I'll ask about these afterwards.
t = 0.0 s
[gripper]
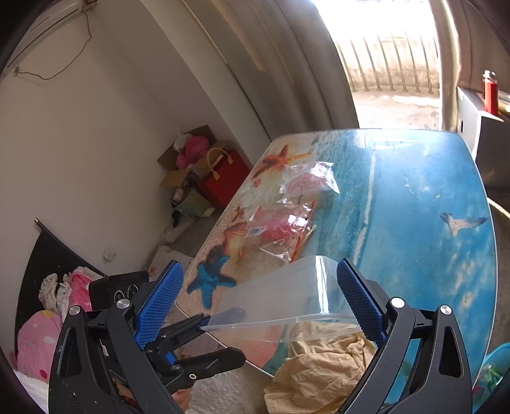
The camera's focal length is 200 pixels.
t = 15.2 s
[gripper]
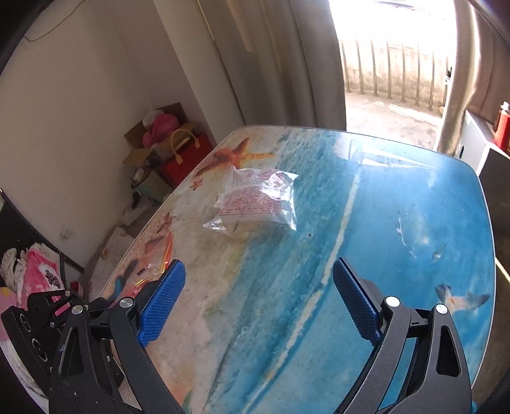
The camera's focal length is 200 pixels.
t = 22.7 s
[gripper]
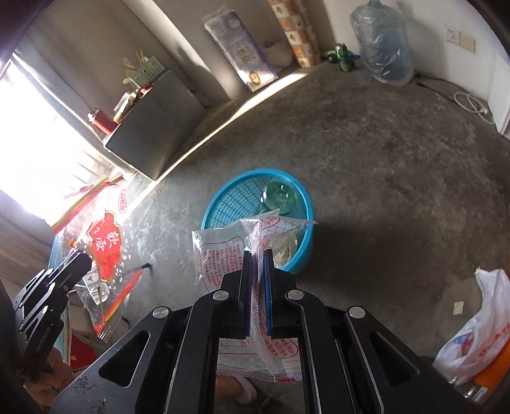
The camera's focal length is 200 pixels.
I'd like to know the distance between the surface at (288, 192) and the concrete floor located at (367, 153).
14.7 in
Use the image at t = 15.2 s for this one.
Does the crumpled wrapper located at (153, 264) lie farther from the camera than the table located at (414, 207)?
yes
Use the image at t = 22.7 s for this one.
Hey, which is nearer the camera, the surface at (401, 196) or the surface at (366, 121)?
the surface at (401, 196)
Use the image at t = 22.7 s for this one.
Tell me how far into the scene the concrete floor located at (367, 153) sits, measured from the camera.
21.8 in
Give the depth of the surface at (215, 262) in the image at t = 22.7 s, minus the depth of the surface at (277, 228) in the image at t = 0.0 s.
-8.2 in
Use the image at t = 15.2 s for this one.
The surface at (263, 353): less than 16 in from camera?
yes
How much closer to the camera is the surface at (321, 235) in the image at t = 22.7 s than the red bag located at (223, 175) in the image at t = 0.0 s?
28.4 in
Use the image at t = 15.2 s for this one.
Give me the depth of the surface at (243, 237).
10.4 in
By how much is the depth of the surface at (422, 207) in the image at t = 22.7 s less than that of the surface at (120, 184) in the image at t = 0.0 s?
26.8 in
